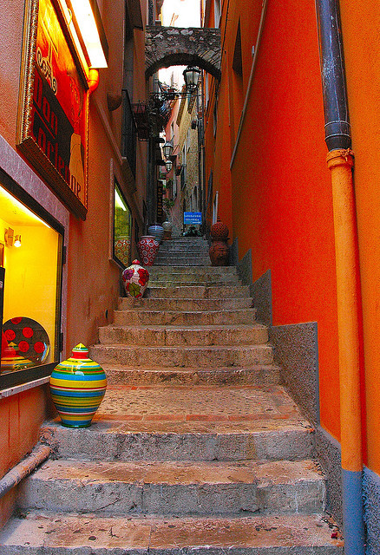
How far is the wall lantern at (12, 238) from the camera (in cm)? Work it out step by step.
Edge pixels: (9, 227), (9, 246)
Physical size ~ 11.3 cm
Size in pixels = 246 - 227 = 19 px
Focal length ~ 400 px
Distance from the camera = focal length * physical size / size in pixels = 400 * 11.3 / 19 = 237.9 cm
